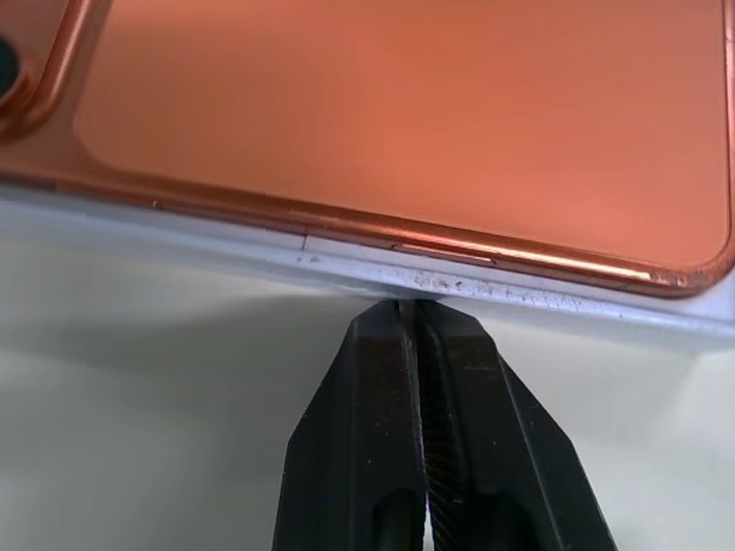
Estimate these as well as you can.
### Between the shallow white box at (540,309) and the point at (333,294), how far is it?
36 mm.

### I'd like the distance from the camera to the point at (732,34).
112 mm.

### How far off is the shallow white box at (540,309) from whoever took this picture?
93 mm.

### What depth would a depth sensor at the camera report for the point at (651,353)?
110 mm.

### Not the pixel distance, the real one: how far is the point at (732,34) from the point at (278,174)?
98 mm.

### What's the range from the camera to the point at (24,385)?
96 mm.

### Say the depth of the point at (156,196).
85 mm.

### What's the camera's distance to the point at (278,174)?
88 mm.

